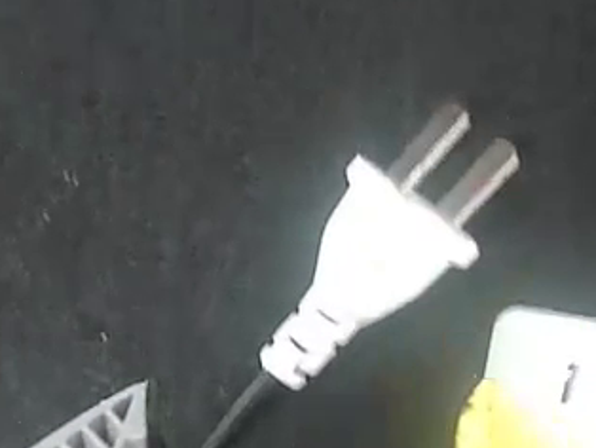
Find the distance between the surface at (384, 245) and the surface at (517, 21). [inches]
About 1.8 in.
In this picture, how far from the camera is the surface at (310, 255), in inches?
5.9 in from the camera.
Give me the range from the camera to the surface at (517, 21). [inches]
That's 6.1 in.
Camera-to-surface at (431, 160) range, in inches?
Roughly 5.9 in from the viewpoint.
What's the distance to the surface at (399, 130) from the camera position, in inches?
Maybe 6.0 in.
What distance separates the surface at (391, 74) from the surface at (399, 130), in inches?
Estimated: 0.4 in.
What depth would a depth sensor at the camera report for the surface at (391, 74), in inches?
It's about 6.1 in away.
